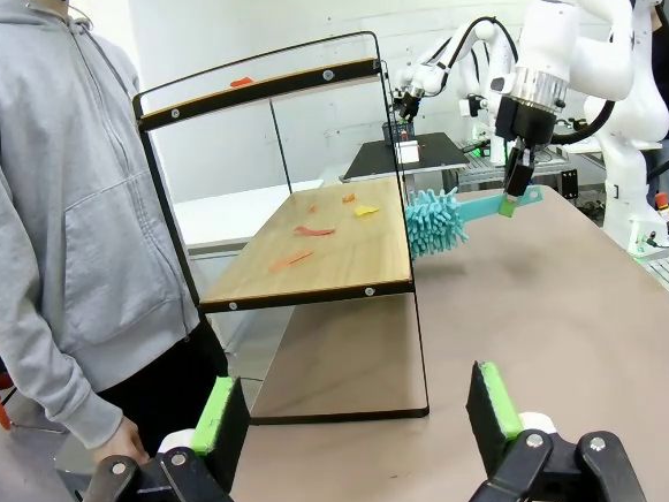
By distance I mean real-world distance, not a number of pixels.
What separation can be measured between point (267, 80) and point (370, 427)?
34.1 centimetres

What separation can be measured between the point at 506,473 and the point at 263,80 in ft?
0.995

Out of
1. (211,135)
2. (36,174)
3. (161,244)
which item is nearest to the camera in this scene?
(36,174)

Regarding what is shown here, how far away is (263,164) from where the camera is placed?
3.122m

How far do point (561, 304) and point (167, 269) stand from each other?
0.588 meters

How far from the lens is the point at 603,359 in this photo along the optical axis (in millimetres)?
409

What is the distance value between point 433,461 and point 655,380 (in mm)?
270

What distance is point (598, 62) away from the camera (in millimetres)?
495

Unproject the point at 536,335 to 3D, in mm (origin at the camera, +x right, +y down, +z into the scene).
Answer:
(257, 107, 484)

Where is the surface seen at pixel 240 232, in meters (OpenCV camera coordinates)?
(-0.272, -0.055, 1.186)

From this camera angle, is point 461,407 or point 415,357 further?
point 415,357

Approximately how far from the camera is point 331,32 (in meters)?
3.202

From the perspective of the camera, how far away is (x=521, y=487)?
0.248 feet

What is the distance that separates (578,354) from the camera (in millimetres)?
430

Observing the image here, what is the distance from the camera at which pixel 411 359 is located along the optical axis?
0.499m

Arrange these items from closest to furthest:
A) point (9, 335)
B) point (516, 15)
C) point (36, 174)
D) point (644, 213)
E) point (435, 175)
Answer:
point (9, 335), point (36, 174), point (644, 213), point (435, 175), point (516, 15)

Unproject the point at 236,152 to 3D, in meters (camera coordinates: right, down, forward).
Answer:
(-0.650, -0.657, 2.683)

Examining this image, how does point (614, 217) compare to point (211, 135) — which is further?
point (211, 135)

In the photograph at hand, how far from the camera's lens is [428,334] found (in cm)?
53.7

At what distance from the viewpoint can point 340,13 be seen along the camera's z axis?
10.278ft

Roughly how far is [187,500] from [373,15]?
366.9 centimetres

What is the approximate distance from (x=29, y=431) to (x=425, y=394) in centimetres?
206.0

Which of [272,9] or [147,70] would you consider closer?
[147,70]
